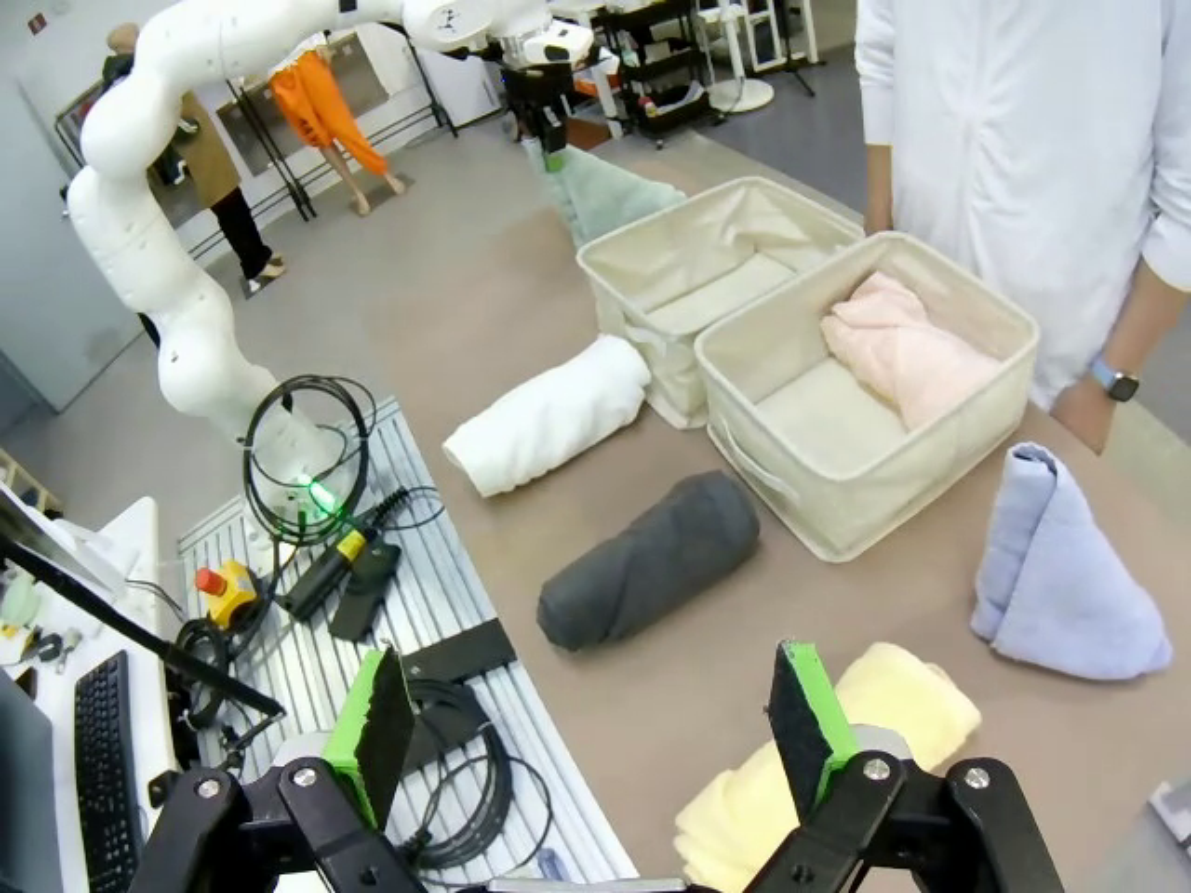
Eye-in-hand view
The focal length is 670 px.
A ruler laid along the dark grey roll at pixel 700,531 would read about 21.3 cm.
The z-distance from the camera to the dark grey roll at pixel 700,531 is 57.6 cm.
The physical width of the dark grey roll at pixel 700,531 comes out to 8.1 cm.
